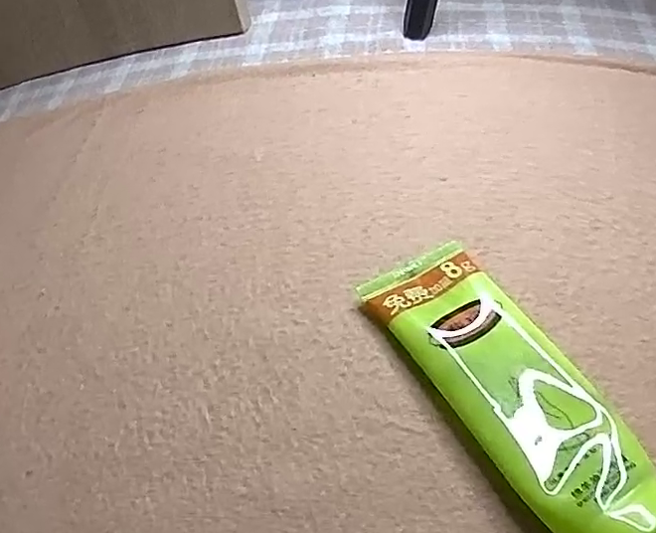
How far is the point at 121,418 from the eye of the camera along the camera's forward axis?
0.224 meters

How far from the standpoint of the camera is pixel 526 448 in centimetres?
17.4

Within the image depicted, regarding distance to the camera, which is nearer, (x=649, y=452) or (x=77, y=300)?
(x=649, y=452)

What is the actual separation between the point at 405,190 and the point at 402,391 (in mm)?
96

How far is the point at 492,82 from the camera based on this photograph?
0.306 meters

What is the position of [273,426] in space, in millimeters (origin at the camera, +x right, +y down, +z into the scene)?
(-19, 56, 210)

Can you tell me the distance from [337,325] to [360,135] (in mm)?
109

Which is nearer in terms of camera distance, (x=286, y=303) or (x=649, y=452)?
(x=649, y=452)

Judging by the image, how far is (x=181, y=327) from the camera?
0.245 metres

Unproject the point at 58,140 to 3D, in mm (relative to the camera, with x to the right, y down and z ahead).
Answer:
(-167, -86, 356)

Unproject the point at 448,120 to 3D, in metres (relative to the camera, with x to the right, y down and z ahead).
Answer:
(0.058, -0.073, 0.291)

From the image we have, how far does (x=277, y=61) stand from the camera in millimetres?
358

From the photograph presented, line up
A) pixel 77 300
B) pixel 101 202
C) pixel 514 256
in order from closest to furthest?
pixel 514 256, pixel 77 300, pixel 101 202

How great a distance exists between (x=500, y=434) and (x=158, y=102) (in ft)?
0.906

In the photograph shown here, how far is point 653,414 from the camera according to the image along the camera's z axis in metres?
0.185

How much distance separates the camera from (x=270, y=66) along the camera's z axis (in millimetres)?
347

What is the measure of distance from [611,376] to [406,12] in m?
0.247

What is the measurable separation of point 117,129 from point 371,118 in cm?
15.0

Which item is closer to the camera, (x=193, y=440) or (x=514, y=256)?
(x=193, y=440)

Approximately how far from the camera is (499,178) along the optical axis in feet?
0.859

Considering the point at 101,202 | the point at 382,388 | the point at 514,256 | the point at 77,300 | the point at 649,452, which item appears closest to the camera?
the point at 649,452

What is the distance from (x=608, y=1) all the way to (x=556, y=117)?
151mm

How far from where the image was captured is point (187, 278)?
260 millimetres
